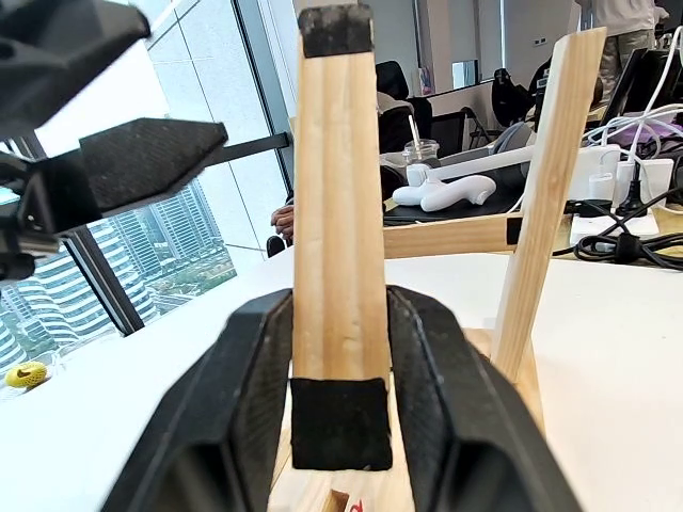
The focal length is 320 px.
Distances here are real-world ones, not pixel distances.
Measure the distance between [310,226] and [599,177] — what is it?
0.55 meters

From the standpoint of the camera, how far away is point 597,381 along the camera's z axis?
249 mm

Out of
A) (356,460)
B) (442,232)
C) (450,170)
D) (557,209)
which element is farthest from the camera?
(450,170)

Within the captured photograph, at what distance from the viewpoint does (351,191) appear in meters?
0.11

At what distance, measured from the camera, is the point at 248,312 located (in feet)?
0.26

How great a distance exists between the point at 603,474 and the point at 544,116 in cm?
21.4

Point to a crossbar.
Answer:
(449, 238)

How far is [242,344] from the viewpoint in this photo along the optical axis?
6.8 centimetres

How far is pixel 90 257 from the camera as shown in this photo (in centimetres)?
123.4

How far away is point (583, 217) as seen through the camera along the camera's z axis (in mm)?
466

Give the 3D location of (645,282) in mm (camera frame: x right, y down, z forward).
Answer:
(320, 6, 338)

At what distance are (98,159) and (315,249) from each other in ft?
0.29

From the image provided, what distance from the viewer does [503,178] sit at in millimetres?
623

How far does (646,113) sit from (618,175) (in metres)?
0.08

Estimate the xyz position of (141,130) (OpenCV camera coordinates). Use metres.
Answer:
(-0.069, -0.051, 0.112)

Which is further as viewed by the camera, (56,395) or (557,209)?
(56,395)

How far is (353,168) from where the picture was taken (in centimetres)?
11.0

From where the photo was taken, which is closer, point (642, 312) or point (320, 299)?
point (320, 299)
